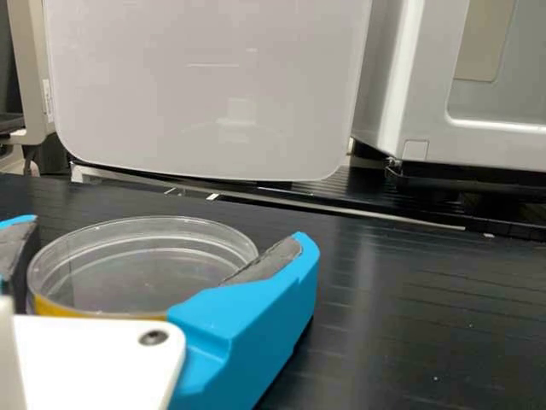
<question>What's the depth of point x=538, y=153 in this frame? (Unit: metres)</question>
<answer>0.32</answer>
